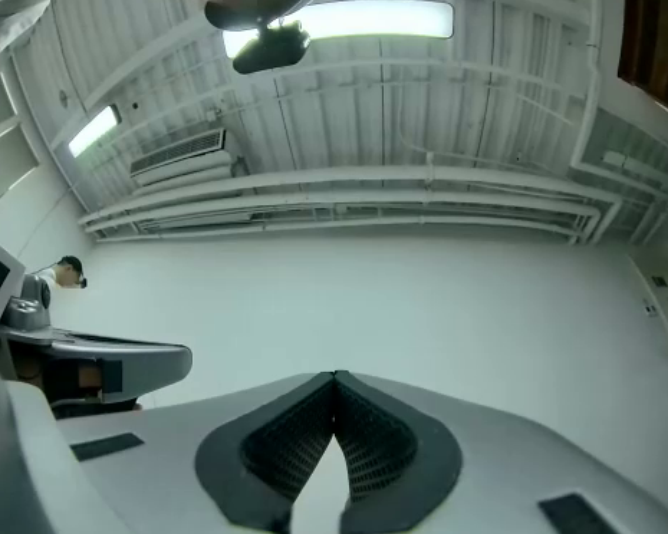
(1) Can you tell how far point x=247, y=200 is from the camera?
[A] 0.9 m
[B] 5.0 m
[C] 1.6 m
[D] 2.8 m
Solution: [C] 1.6 m
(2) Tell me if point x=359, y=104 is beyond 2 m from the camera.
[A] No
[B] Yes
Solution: [A] No
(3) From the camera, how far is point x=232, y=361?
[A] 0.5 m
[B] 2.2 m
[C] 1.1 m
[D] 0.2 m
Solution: [C] 1.1 m
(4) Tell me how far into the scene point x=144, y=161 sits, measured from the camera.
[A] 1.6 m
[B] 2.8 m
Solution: [A] 1.6 m
